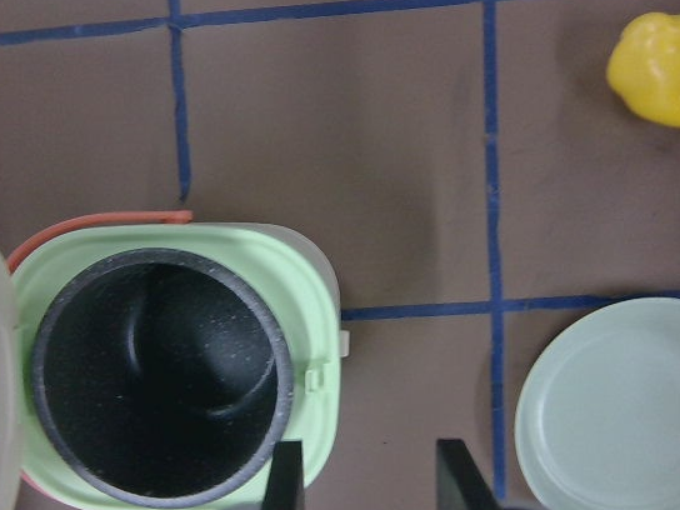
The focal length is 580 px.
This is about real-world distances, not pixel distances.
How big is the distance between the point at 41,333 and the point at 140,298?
95mm

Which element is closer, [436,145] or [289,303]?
[289,303]

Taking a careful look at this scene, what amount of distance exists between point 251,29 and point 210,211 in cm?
14.6

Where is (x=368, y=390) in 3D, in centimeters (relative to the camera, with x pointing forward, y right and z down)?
(47.8, 2.3, 11.2)

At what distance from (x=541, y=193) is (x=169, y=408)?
0.322 m

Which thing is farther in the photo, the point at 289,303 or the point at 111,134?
the point at 111,134

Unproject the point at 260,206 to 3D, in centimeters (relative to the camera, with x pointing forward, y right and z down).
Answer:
(46.7, -6.4, -3.9)

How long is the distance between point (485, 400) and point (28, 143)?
0.428m

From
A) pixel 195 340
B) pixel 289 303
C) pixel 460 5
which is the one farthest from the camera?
pixel 460 5

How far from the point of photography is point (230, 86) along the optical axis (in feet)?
1.508

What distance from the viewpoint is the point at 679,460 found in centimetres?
46.8

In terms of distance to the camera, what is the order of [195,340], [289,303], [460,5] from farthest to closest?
1. [460,5]
2. [195,340]
3. [289,303]

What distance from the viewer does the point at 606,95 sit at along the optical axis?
1.478 feet

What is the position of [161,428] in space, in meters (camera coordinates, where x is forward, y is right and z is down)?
(0.375, -0.116, 0.113)

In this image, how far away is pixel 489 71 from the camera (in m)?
0.452

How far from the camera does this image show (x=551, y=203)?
46.0 centimetres

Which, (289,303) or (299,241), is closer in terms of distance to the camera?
(289,303)

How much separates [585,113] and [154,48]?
1.115ft

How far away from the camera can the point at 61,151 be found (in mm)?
468

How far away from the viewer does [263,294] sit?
11.30 inches

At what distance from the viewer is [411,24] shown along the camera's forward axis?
451 mm

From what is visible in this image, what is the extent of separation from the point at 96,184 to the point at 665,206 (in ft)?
1.480

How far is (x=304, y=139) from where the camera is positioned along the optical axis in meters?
0.462
